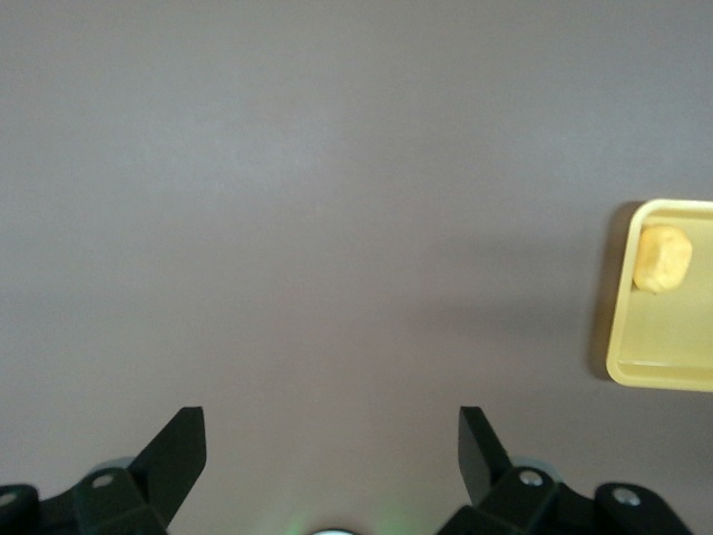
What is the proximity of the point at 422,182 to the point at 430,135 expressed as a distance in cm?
6.3

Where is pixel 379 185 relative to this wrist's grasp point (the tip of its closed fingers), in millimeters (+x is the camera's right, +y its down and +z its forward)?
(37, -183, 438)

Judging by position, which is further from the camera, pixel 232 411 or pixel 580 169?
pixel 232 411

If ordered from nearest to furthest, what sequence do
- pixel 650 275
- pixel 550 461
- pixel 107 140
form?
pixel 650 275, pixel 107 140, pixel 550 461

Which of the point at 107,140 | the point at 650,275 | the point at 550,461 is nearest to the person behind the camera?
the point at 650,275

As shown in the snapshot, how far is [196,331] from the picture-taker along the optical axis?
654mm

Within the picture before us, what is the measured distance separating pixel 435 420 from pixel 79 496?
0.609m

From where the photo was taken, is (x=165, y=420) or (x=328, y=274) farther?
(x=165, y=420)

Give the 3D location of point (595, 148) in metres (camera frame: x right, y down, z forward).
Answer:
(0.317, -0.166, 0.577)

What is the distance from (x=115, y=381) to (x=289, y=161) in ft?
1.452

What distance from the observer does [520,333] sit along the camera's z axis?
24.61 inches

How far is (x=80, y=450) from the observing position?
703 mm

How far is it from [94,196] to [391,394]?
1.730ft

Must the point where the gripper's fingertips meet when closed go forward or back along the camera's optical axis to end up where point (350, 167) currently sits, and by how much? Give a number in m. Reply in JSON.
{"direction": "forward", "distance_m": 0.436}

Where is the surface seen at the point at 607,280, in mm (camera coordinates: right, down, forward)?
(350, 11, 606)

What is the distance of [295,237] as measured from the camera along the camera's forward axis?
62.1 centimetres

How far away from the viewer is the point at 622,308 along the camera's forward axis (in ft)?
1.959

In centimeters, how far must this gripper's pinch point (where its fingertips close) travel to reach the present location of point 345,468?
57.0

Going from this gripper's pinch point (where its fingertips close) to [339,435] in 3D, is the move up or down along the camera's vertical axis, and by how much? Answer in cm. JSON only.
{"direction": "down", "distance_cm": 19.1}

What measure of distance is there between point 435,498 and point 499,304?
0.326m

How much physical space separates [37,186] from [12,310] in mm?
200

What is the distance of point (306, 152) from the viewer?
23.60 inches

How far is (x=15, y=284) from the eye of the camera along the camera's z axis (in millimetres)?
658

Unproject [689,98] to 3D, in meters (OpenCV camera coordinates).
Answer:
(0.430, -0.227, 0.560)

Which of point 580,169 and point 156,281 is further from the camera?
point 156,281

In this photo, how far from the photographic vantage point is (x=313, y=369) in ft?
2.143

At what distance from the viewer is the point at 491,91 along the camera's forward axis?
57.3 centimetres
